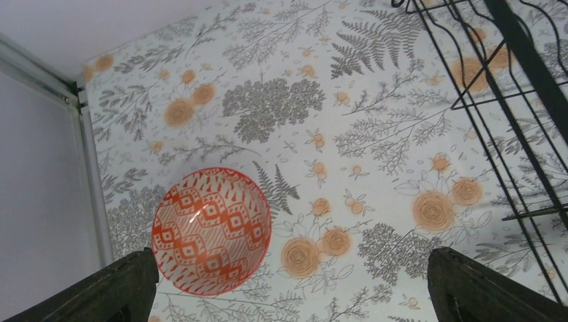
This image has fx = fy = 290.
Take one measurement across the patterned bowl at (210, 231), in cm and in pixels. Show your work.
Actual size ≈ 11.8 cm
Opposite edges: (211, 168), (211, 295)
Apparent size = 295 - 168 = 127 px
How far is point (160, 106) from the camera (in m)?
0.389
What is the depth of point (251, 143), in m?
0.353
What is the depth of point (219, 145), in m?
0.358
